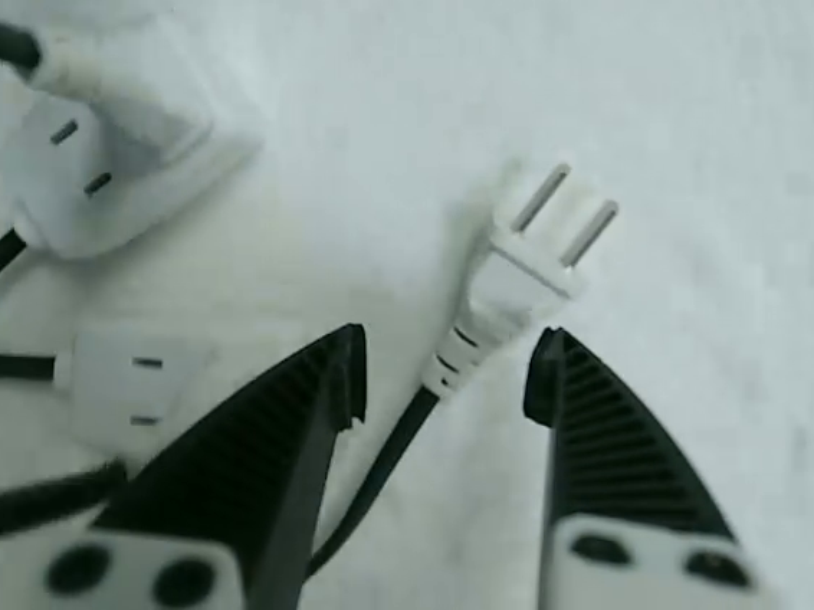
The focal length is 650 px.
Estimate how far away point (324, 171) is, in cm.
13.6
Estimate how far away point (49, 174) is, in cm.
13.1
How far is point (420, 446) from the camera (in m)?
0.139
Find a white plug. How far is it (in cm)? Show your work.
Position in the image: (548, 220)
Edges: (469, 265), (559, 307)
Apparent size = sqrt((559 - 469)**2 + (307 - 265)**2) = 99 px
Physical size ~ 2.0 cm
Depth = focal length * physical size / apparent size = 650 * 2.0 / 99 = 13.1 cm
